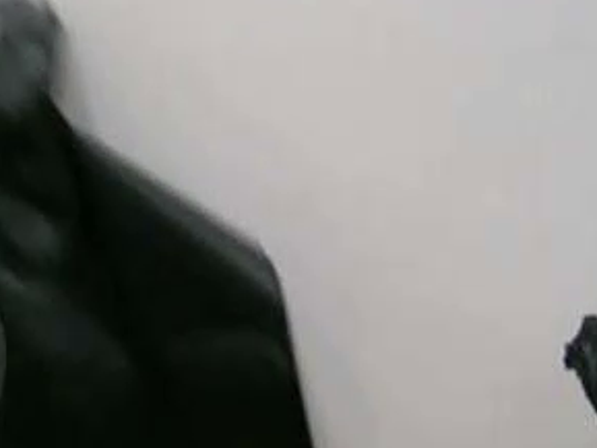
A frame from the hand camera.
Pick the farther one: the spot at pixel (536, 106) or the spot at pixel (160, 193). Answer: The spot at pixel (536, 106) sits farther back.
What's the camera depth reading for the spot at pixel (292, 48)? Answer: Its depth is about 45.0 centimeters.
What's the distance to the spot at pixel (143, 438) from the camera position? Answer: Close to 43.0 centimeters.
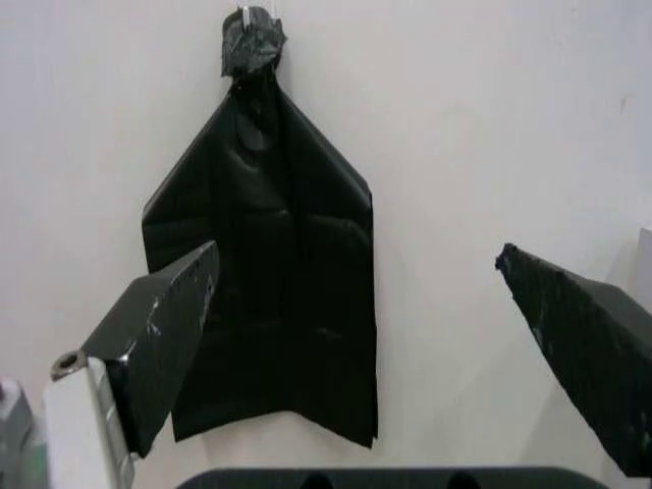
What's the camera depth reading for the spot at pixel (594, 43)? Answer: Its depth is about 38.1 centimeters.
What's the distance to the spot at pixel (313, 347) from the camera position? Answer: Close to 44.4 centimeters.
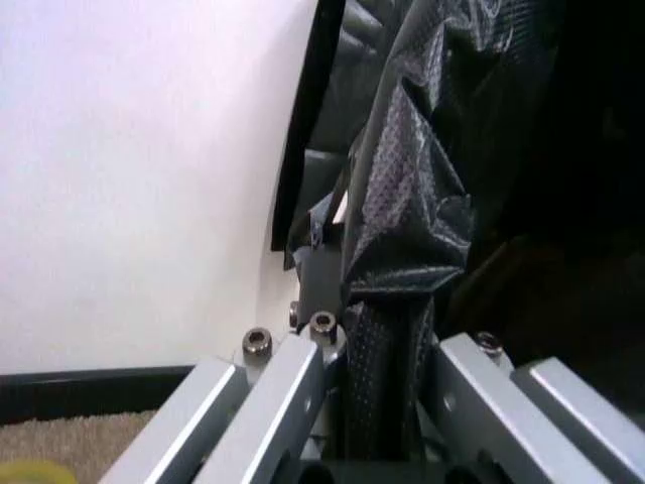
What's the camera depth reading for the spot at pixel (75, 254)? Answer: Its depth is about 33.1 centimeters.
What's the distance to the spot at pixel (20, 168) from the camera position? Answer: Close to 28.7 centimeters.
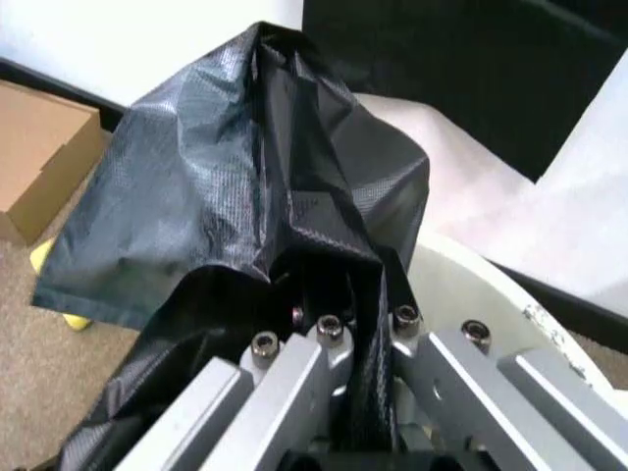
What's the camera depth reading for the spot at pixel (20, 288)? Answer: Its depth is about 41.8 centimeters.
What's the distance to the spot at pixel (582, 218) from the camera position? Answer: Close to 40.9 centimeters.
